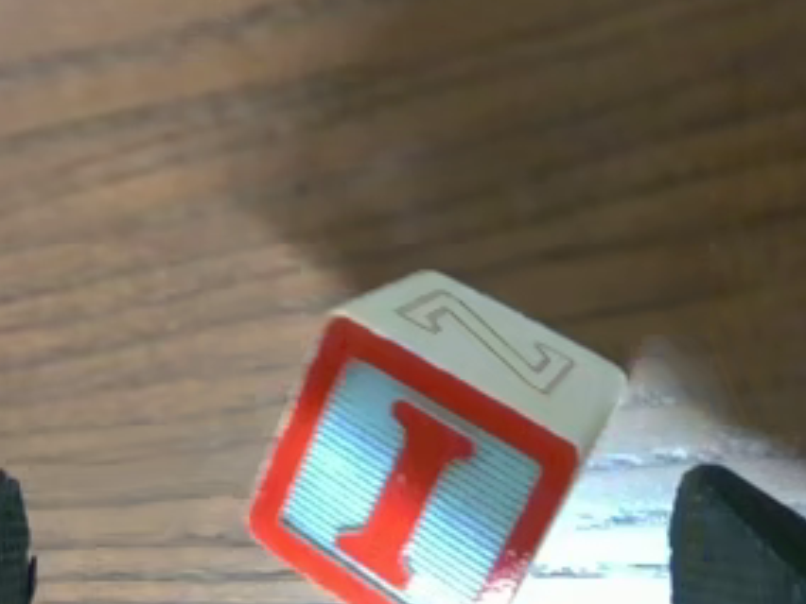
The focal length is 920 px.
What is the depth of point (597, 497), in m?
0.117
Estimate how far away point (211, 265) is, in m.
0.138
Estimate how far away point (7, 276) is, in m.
0.156
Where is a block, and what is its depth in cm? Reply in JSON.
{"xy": [449, 409], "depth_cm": 8.9}
